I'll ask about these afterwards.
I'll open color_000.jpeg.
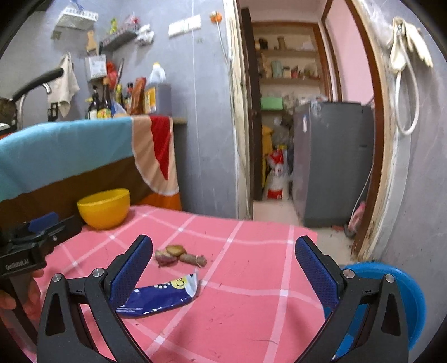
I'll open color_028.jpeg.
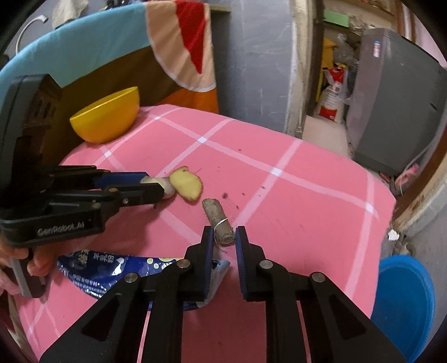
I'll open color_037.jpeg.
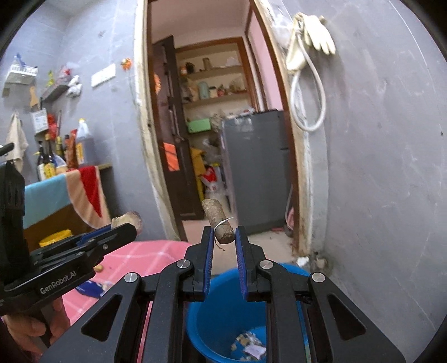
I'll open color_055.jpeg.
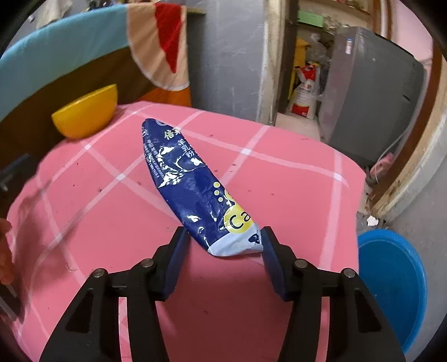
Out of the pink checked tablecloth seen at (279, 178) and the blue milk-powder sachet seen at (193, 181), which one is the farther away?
That would be the pink checked tablecloth.

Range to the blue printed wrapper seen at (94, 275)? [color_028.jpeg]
Somewhere near 0.096m.

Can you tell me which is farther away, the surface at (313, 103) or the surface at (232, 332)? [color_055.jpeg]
The surface at (313, 103), by depth.

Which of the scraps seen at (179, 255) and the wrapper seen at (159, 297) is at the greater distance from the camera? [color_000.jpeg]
The scraps is farther.

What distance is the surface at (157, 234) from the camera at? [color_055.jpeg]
It's roughly 0.126m from the lens.

